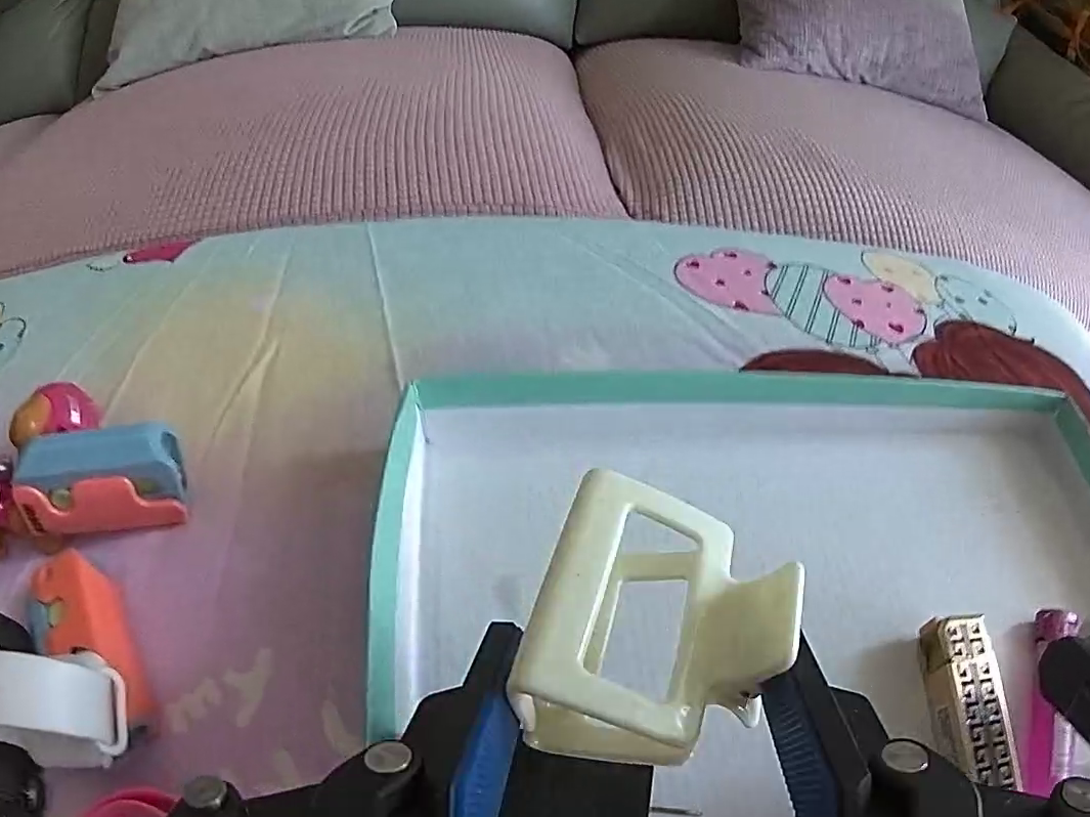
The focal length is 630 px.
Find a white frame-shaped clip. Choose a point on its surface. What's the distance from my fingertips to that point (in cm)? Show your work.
Where the fingertips would meet: pixel (636, 644), depth ≈ 13.1 cm
White frame-shaped clip: pixel (740, 632), depth ≈ 11.2 cm
Forward = object depth - fingertip depth = 11.2 - 13.1 = -1.9 cm
Right of the fingertips ≈ 1.9 cm
Down from the fingertips ≈ -0.7 cm
Total distance = √(forward² + right² + down²) = √((-1.9)² + 1.9² + (-0.7)²) = 2.8 cm
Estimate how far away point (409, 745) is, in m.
0.077
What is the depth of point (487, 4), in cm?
64.3
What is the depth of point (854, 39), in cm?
62.4
